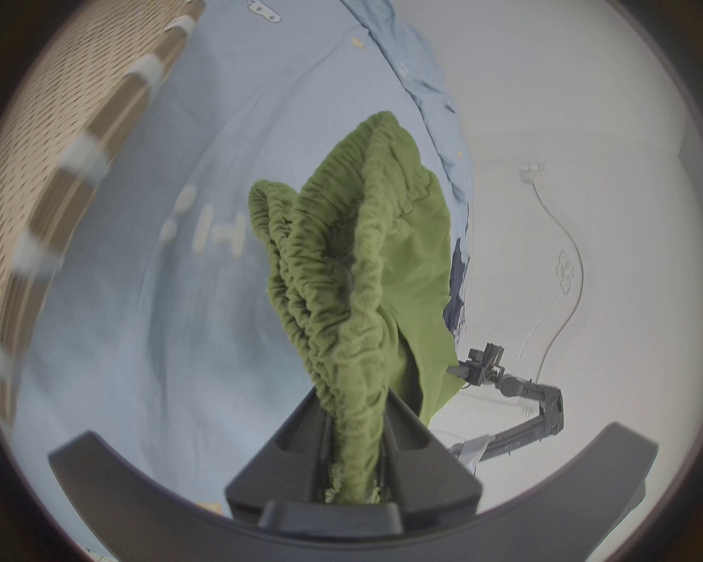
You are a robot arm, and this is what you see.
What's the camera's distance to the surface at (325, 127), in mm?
156
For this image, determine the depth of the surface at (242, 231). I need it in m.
0.110
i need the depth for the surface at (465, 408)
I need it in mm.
757
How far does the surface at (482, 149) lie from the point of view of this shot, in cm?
108.3
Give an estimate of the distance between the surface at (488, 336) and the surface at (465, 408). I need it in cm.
38.4
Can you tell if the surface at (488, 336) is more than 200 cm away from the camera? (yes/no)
no
